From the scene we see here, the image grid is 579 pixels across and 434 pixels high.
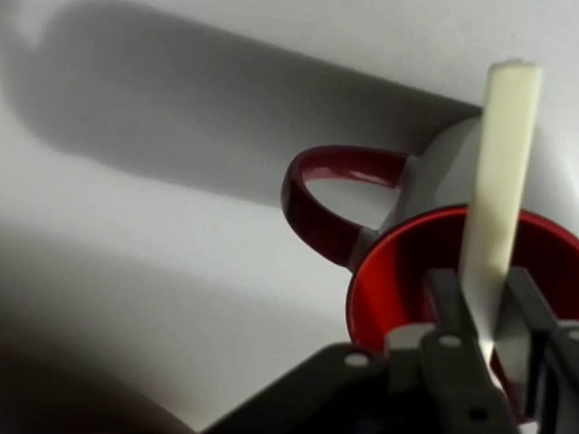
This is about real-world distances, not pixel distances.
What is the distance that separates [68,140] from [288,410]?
0.30m

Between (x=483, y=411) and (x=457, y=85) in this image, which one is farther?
(x=457, y=85)

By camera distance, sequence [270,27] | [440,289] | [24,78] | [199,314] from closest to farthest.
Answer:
1. [440,289]
2. [270,27]
3. [24,78]
4. [199,314]

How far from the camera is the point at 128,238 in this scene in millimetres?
392

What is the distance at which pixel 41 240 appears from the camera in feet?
1.36

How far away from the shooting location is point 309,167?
11.12 inches

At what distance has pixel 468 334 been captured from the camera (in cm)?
12.9

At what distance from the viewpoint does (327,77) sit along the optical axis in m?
0.31

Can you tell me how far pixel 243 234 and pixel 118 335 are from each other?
0.413 feet

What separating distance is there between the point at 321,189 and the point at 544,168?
4.61 inches

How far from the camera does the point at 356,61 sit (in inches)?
11.82

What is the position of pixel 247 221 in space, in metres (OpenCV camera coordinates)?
(-0.022, 0.003, 0.361)

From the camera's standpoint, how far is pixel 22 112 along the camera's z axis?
0.37 m

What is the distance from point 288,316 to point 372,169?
123 millimetres

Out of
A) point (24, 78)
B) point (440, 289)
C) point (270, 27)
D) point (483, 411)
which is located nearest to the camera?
point (483, 411)

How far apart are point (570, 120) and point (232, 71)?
15.7 cm

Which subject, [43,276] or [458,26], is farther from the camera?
[43,276]

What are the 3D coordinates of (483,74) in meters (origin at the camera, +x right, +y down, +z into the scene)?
(0.085, -0.062, 0.284)

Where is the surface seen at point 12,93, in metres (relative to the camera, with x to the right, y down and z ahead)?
(-0.144, -0.065, 0.369)

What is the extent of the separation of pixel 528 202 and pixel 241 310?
0.22 metres

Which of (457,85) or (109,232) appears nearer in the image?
(457,85)

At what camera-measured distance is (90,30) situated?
336 mm

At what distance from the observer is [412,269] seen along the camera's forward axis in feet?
0.82
